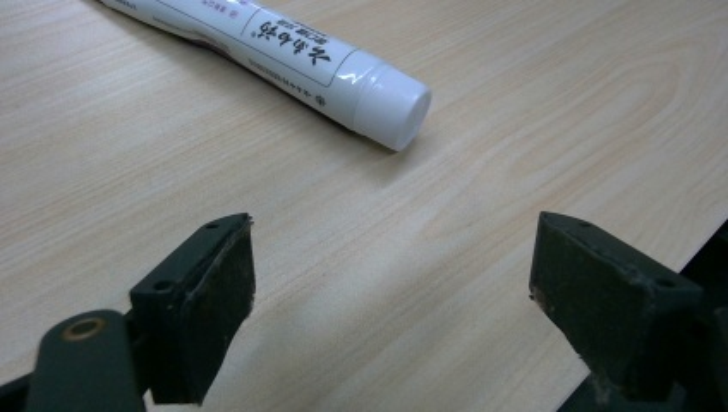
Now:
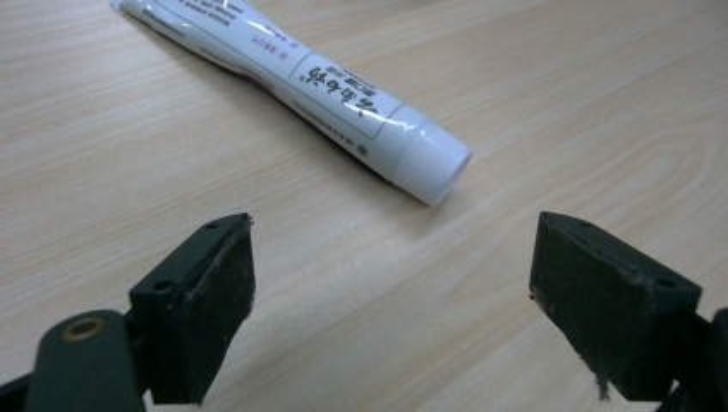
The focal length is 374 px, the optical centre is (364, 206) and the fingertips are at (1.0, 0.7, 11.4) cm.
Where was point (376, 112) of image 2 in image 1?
[329, 59]
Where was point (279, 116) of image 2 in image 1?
[237, 79]
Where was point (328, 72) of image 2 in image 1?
[279, 25]
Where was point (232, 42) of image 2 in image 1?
[182, 6]
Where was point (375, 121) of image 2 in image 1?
[328, 68]
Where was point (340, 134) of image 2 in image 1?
[297, 87]
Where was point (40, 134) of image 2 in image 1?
[0, 117]
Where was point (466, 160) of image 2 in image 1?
[423, 99]
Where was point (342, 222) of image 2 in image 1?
[307, 175]
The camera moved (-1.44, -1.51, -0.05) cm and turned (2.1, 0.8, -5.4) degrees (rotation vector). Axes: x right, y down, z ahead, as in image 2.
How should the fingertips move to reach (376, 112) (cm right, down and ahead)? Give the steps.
Same point in image 1: (329, 59)
Lens distortion: small
With the camera's turn undone = (329, 59) rotated by (-2.1, -0.8, 5.4) degrees = (337, 72)
Shift in y = 72 − 112 = -40 px
Pixels from centre = 72 − 206 = -134 px
Depth = (focal length × move down − pixels from centre × move ahead) ÷ shift = (374 × (-1.51) − (-134) × (-0.05)) ÷ (-40) = (-564.74 − 6.7) ÷ (-40) = -571.44 ÷ (-40) = 14.3 cm
Right of the camera = (x − centre x) × depth ÷ focal length = (376 − 364) × 14.3 ÷ 374 = 0.5 cm
Down from the camera = (y − centre y) × depth ÷ focal length = (112 − 206) × 14.3 ÷ 374 = -3.6 cm
From the fingertips = (right, down, depth) − fingertips = (0.5, -3.6, 14.3) − (1.0, 0.7, 11.4) = (-0.5, -4.3, 2.9) cm
If I closed now, would that point be between the fingertips? no
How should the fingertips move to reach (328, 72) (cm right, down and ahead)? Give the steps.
Same point in image 1: (279, 25)
Lens distortion: small
With the camera's turn undone = (279, 25) rotated by (-2.1, -0.8, 5.4) degrees = (292, 34)
Shift in y = 34 − 72 = -38 px
Pixels from centre = 34 − 206 = -172 px
Depth = (focal length × move down − pixels from centre × move ahead) ÷ shift = (374 × (-1.51) − (-172) × (-0.05)) ÷ (-38) = (-564.74 − 8.6) ÷ (-38) = -573.34 ÷ (-38) = 15.1 cm
Right of the camera = (x − centre x) × depth ÷ focal length = (328 − 364) × 15.1 ÷ 374 = -1.5 cm
Down from the camera = (y − centre y) × depth ÷ focal length = (72 − 206) × 15.1 ÷ 374 = -5.4 cm
From the fingertips = (right, down, depth) − fingertips = (-1.5, -5.4, 15.1) − (1.0, 0.7, 11.4) = (-2.5, -6.1, 3.7) cm
If I closed now, would that point be between the fingertips? no
